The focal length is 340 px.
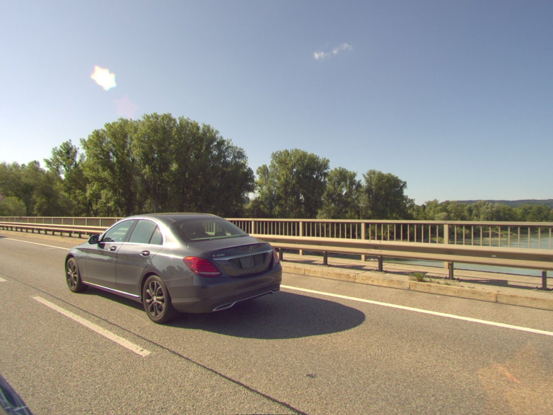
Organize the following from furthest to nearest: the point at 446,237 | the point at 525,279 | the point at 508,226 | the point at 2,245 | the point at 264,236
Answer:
the point at 2,245 → the point at 446,237 → the point at 508,226 → the point at 525,279 → the point at 264,236

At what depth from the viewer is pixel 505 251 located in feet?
18.1

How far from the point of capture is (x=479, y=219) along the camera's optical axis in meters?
7.00

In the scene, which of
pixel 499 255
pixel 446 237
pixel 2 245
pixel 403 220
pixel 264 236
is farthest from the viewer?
pixel 2 245

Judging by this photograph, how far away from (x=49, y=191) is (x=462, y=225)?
297 ft

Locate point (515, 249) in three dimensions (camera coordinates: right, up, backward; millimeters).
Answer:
(3693, -630, -5439)

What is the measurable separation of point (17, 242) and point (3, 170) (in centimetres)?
7373

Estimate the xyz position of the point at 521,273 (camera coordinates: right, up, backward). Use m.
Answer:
(4.64, -1.21, -6.70)

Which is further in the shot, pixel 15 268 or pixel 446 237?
pixel 15 268

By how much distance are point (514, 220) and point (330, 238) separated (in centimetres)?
346

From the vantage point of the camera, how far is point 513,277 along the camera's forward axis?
6.34 meters

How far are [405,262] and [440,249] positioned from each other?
6.44ft

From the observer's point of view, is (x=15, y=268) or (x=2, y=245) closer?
(x=15, y=268)

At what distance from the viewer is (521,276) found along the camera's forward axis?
6340 millimetres

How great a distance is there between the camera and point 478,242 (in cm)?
692

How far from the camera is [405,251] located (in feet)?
21.4

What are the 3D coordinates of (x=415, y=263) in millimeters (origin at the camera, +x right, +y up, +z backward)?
(3169, -1240, -7974)

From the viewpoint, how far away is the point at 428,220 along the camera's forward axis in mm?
7630

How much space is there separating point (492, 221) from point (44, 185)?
88924 mm

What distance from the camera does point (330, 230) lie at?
9.16m

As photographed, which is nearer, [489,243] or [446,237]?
[489,243]

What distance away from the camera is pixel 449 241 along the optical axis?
6.10 meters

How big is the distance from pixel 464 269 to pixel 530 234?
127cm
